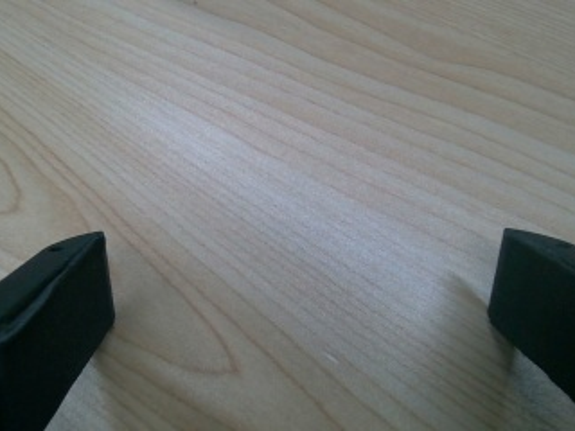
(1) Depth estimate for the surface at (175, 307), please. No need to be exact. Say it as you would aloud.
Solution: nine centimetres
(2) Depth estimate for the surface at (83, 232), please. No need to be exact. Say it as you would aloud.
Solution: ten centimetres
(3) Depth estimate for the surface at (410, 356), please. No need to be exact. Say it as you would aloud.
Solution: nine centimetres
(4) Depth estimate for the surface at (171, 70), please. No need to be exact. Say it as you would aloud.
Solution: thirteen centimetres
(5) Depth estimate for the surface at (76, 370), please. No need to be exact. Say it as you would aloud.
Solution: seven centimetres
(6) Depth estimate for the surface at (128, 194), please. No need to be exact. Say it as you would aloud.
Solution: eleven centimetres
(7) need distance the surface at (128, 194) to the surface at (543, 29)
No need to be exact. Say it as you would aloud.
Solution: sixteen centimetres
